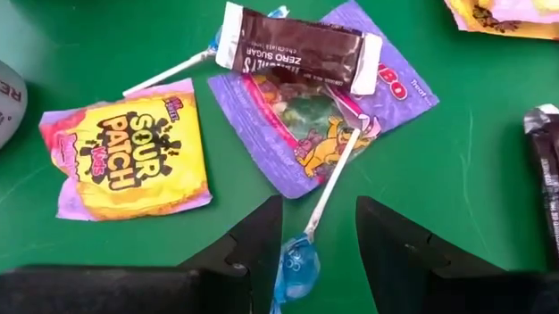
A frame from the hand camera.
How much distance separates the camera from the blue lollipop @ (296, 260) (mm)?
approx. 109 millimeters
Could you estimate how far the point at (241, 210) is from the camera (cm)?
approx. 13.3 centimeters
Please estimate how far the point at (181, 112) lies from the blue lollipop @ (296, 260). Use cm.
approx. 9.1 centimeters
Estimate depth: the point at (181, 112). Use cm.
approx. 14.6 centimeters
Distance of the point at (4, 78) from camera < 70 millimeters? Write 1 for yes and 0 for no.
0
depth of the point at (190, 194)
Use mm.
approx. 129 millimeters
